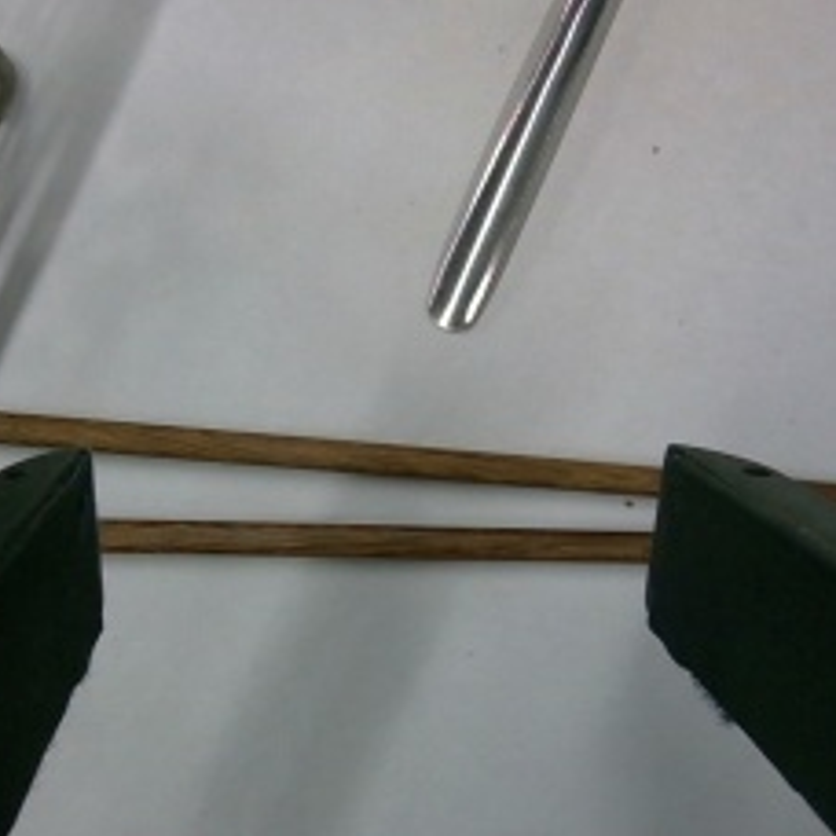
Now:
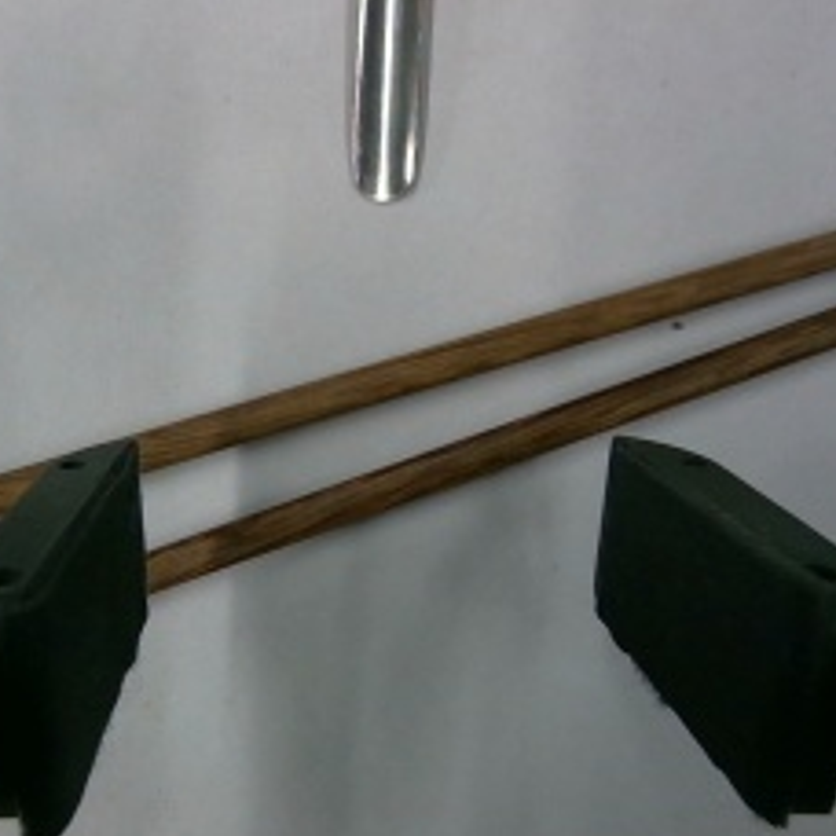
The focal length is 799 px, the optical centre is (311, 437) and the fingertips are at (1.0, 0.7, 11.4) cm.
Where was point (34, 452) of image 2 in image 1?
[111, 412]
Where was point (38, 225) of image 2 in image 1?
[182, 247]
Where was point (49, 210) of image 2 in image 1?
[195, 240]
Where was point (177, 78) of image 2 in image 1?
[328, 182]
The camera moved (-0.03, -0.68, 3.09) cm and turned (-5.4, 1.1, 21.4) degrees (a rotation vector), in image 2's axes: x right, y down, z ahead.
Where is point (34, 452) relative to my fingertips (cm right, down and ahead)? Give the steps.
In image 1: (111, 412)
Lens distortion: small
Corrected for the turn = (111, 412) rotated by (5.4, -1.1, -21.4) degrees = (85, 416)
Parallax in x = 85 - 34 = 51 px
Pixels from centre = 85 - 311 = -226 px
Depth = (focal length × move right - pixels from centre × move ahead) / parallax = (799 × (-0.03) - (-226) × 3.09) / 51 = (-23.97 - (-698.34)) / 51 = 674.37 / 51 = 13.2 cm
Right of the camera = (x - centre x) × depth / focal length = (34 - 311) × 13.2 / 799 = -4.6 cm
Down from the camera = (y - centre y) × depth / focal length = (452 - 437) × 13.2 / 799 = 0.2 cm
Offset = (right, down, depth) - fingertips = (-4.6, 0.2, 13.2) - (1.0, 0.7, 11.4) = (-5.6, -0.5, 1.8) cm
Is that point where the fingertips would close? no
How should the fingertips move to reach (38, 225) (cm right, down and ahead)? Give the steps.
In image 1: (182, 247)
Lens distortion: small
Corrected for the turn = (182, 247) rotated by (5.4, -1.1, -21.4) degrees = (87, 232)
Parallax in x = 87 - 38 = 49 px
Pixels from centre = 87 - 311 = -224 px
Depth = (focal length × move right - pixels from centre × move ahead) / parallax = (799 × (-0.03) - (-224) × 3.09) / 49 = (-23.97 - (-692.16)) / 49 = 668.19 / 49 = 13.6 cm
Right of the camera = (x - centre x) × depth / focal length = (38 - 311) × 13.6 / 799 = -4.6 cm
Down from the camera = (y - centre y) × depth / focal length = (225 - 437) × 13.6 / 799 = -3.6 cm
Offset = (right, down, depth) - fingertips = (-4.6, -3.6, 13.6) - (1.0, 0.7, 11.4) = (-5.6, -4.3, 2.2) cm
Is that point where the fingertips would close? no
